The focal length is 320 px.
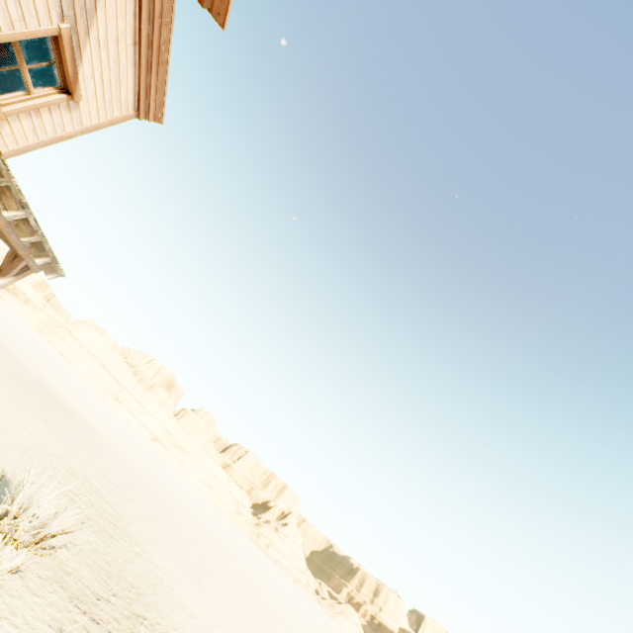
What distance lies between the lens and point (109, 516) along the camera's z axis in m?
10.7

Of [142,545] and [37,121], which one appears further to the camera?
[142,545]

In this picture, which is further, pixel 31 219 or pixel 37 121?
pixel 37 121

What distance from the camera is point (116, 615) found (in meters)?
6.19

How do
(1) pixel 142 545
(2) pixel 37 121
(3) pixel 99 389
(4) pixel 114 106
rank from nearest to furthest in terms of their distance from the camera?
(2) pixel 37 121 < (4) pixel 114 106 < (1) pixel 142 545 < (3) pixel 99 389

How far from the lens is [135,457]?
104ft

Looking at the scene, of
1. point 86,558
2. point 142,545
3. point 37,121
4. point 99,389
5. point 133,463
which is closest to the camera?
point 37,121

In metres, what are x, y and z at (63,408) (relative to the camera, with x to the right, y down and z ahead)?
(-17.14, 6.27, 21.47)

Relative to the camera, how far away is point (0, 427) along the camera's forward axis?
373 inches

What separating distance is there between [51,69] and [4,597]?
789 centimetres

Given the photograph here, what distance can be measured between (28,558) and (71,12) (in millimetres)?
8670

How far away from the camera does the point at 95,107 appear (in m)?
5.94

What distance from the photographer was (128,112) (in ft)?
21.6

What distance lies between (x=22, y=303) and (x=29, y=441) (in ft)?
299

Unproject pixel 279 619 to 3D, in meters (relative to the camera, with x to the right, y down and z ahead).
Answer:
(-2.43, 19.86, 20.73)

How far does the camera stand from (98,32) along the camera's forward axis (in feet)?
16.1

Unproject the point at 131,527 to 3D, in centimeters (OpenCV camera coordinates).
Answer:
(-680, 775, 1161)

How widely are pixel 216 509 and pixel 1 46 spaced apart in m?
82.1

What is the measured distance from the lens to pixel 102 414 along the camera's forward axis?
42594 millimetres

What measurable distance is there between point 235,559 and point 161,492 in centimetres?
963

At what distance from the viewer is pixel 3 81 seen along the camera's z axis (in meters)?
5.59

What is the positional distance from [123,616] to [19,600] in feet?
8.77

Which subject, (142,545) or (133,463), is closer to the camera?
(142,545)
